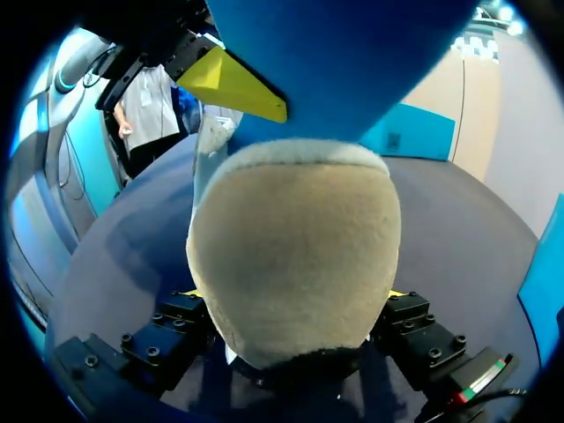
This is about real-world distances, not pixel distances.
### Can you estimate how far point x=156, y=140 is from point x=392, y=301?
1353 millimetres

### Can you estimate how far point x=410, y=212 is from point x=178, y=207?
326 millimetres

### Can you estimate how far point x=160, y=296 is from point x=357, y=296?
162 millimetres

